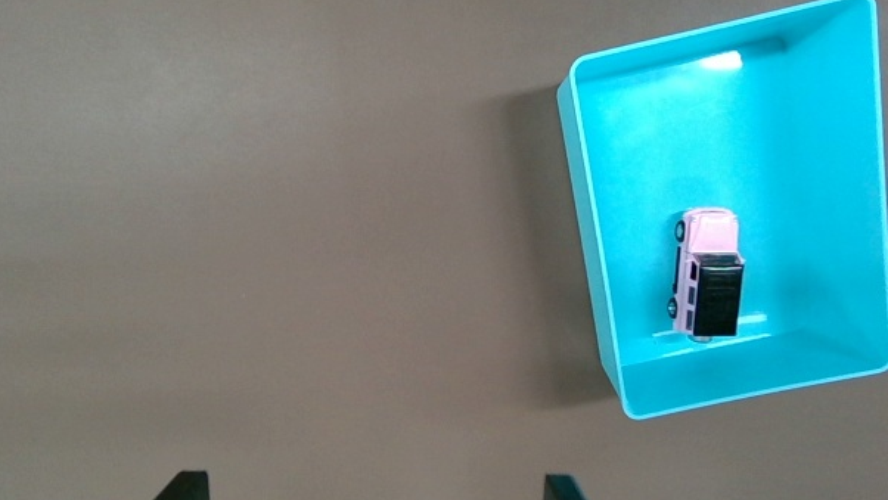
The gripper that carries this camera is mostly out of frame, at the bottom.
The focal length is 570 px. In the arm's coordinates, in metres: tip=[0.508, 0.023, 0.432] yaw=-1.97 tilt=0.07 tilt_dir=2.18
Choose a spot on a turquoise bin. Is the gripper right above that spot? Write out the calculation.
Turquoise bin: at (593, 248)
Spot straight below the gripper: (420, 262)
Offset right in the image ≈ 0.160 m
Offset up in the image ≈ 0.021 m
Image right, in the arm's axes = (cos(yaw), sin(yaw)) = (cos(-1.97), sin(-1.97)) = (-0.389, -0.921)
Image up, in the arm's axes = (-sin(yaw), cos(yaw)) = (0.921, -0.389)
Move = offset right × image right + offset up × image up = 0.160 × (-0.389, -0.921) + 0.021 × (0.921, -0.389) = (-0.043, -0.156) m
Target = tip + move = (0.508, 0.023) + (-0.043, -0.156) = (0.465, -0.133) m
Distance to move = √((-0.043)² + (-0.156)²) = 0.162 m
Lined up (within 0.02 m)? 0.162 ≥ 0.02, so no
